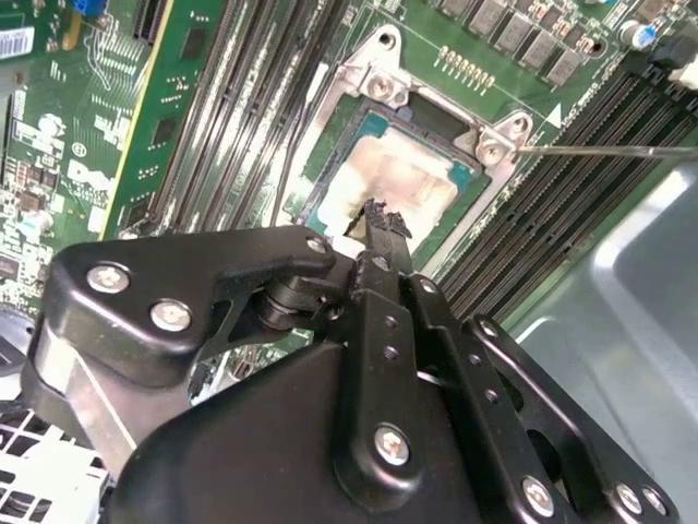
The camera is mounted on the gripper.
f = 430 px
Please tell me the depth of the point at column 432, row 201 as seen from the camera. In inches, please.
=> 6.4 inches from the camera.
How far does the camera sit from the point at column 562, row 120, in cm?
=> About 15.4 centimetres.
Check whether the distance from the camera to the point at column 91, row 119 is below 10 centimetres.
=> no
